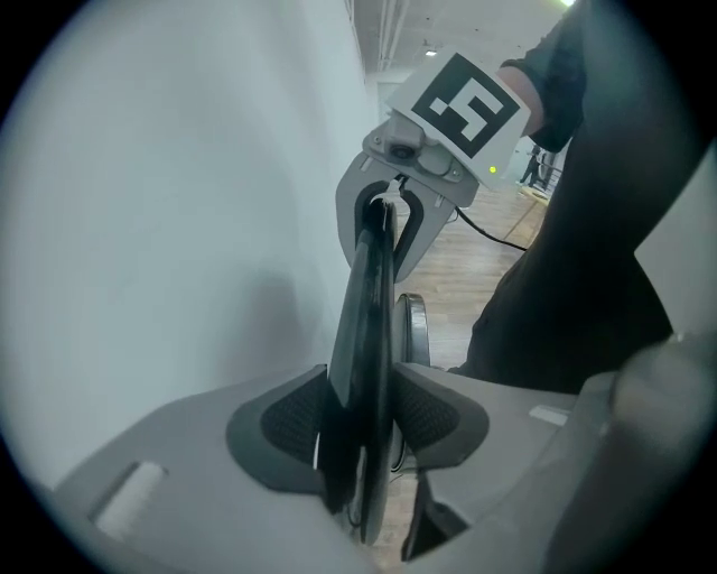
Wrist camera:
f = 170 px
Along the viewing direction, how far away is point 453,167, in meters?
0.114 meters

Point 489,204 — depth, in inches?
94.0 inches

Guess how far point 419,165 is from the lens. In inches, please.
4.7 inches

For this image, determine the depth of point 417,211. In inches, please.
5.8 inches

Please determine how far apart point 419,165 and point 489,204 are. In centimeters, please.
346.0 centimeters

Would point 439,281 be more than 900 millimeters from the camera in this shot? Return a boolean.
true

